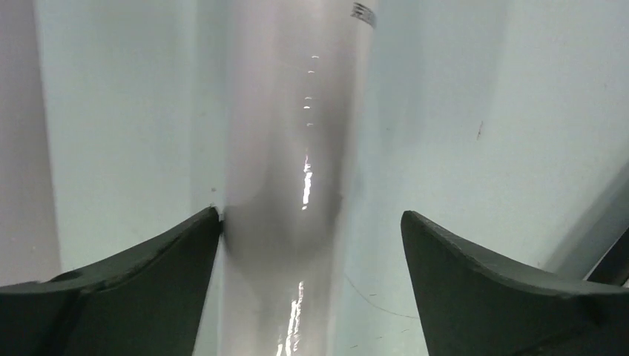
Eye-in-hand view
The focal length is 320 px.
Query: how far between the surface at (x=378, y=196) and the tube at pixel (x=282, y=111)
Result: around 8.1 centimetres
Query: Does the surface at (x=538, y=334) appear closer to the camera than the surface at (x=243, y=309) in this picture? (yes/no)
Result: yes
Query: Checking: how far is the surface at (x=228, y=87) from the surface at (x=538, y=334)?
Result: around 18.9 centimetres
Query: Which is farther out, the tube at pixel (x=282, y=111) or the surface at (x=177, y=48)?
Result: the surface at (x=177, y=48)
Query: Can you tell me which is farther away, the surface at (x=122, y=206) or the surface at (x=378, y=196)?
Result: the surface at (x=122, y=206)
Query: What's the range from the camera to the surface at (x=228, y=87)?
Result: around 19.8 centimetres
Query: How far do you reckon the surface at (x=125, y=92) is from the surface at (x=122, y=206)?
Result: around 8.3 centimetres
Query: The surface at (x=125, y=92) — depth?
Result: around 21.9 centimetres
